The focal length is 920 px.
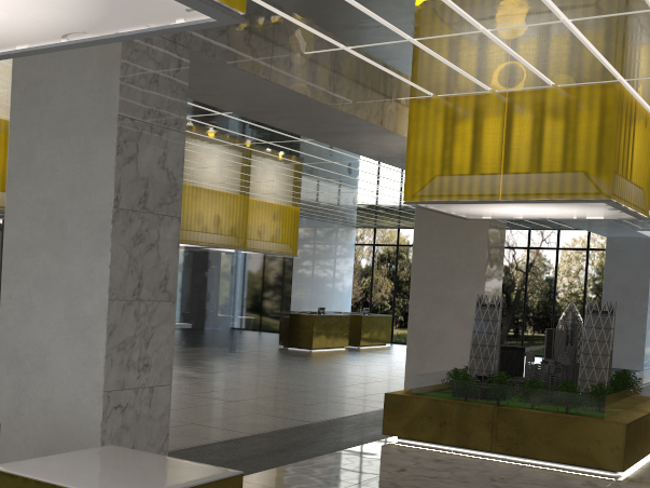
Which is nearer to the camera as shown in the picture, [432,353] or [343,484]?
[343,484]

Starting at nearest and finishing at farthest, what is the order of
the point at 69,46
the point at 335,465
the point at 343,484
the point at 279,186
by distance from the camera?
the point at 69,46 → the point at 343,484 → the point at 335,465 → the point at 279,186

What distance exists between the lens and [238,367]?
29.2 metres

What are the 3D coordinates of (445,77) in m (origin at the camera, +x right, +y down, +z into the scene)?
(1.71, -2.50, 15.30)

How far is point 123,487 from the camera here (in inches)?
244

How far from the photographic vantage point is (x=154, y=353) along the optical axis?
34.8 feet

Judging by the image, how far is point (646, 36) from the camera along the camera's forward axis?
13.1 metres

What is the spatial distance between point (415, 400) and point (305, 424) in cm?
230

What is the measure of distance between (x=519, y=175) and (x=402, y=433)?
15.4 feet

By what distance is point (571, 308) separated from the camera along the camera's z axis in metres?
20.3

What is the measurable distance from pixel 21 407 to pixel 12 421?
23 cm

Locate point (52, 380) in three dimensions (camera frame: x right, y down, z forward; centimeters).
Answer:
(-298, 153, 1001)

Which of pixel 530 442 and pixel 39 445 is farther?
pixel 530 442

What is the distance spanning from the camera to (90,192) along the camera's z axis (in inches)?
391

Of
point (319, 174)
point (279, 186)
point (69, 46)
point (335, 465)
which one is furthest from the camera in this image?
point (279, 186)

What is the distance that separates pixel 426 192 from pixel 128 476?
10.9 m

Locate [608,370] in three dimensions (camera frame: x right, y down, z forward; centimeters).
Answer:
(472, 226, 1822)

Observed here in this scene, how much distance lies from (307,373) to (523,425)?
13487mm

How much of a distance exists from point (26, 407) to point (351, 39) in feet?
21.3

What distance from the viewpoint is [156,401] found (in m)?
10.7

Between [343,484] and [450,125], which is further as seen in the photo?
[450,125]

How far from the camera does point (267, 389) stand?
77.9 ft

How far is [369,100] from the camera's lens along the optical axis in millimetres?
16071
